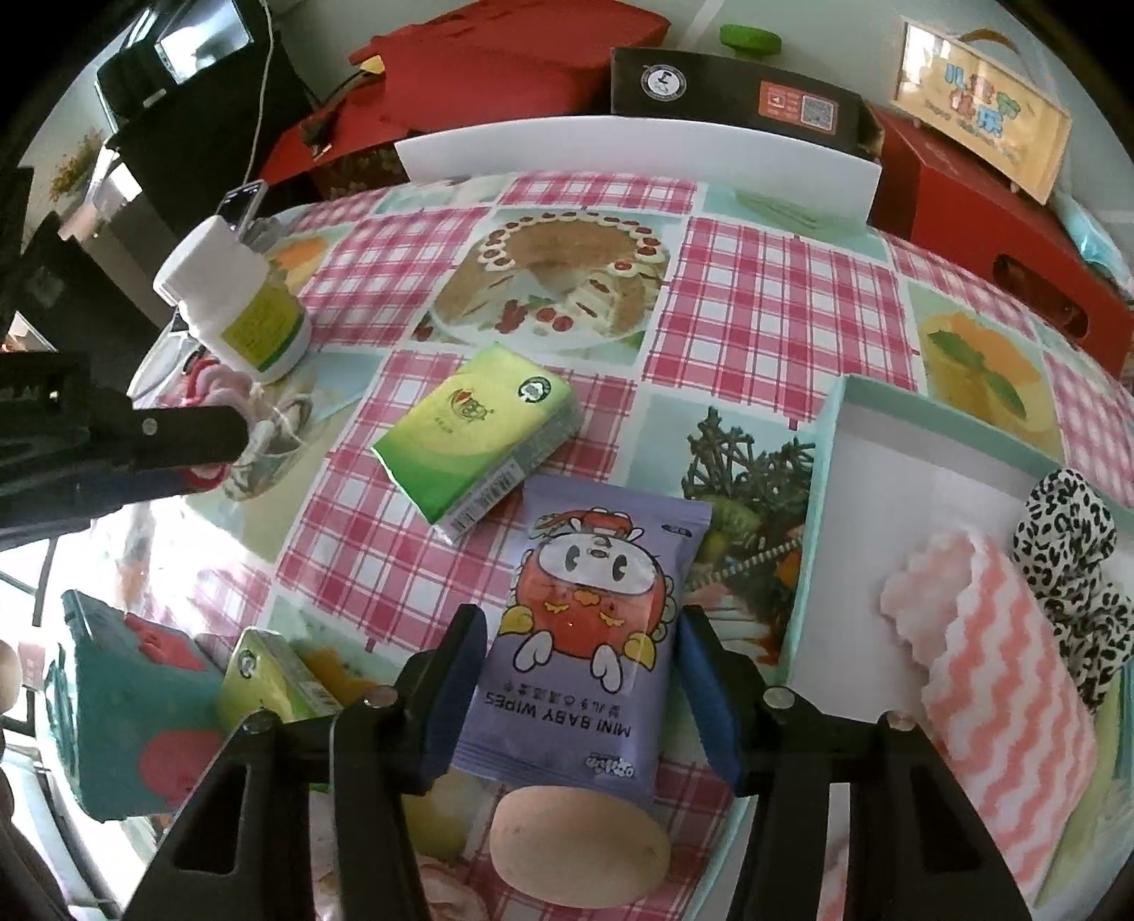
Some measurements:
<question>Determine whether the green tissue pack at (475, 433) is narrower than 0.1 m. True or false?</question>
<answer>True.</answer>
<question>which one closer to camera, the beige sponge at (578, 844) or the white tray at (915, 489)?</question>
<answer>The beige sponge.</answer>
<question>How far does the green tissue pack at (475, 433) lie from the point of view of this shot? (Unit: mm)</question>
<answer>136 mm.</answer>
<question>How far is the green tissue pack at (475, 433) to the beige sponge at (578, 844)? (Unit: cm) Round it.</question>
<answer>12 cm.</answer>
